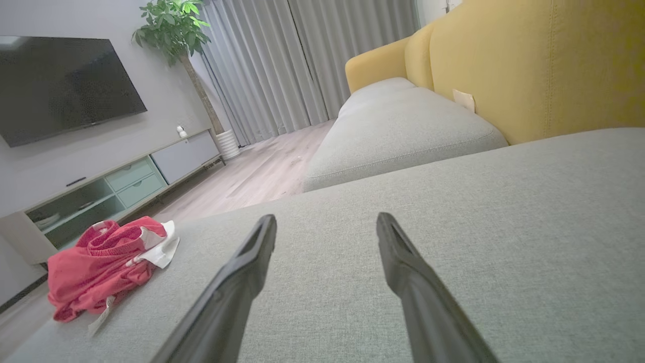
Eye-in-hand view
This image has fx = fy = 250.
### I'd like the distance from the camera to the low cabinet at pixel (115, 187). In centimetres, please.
About 192.7 cm.

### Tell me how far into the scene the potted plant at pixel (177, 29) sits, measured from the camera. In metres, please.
Roughly 2.806 m.

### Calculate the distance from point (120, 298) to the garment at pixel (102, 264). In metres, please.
Roughly 0.058 m in a straight line.

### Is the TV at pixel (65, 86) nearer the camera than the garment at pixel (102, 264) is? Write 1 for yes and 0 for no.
0

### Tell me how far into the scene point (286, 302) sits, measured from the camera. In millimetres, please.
Approximately 253 mm.

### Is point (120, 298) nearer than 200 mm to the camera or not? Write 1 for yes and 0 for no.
0

